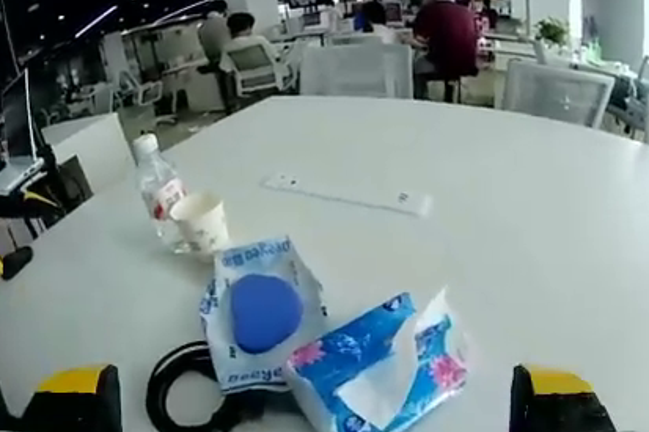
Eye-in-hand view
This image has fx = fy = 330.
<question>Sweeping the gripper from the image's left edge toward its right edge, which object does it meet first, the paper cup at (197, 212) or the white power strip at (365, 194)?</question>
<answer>The paper cup.</answer>
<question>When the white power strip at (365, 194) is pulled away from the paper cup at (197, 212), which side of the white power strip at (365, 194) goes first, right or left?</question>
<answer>Right.</answer>
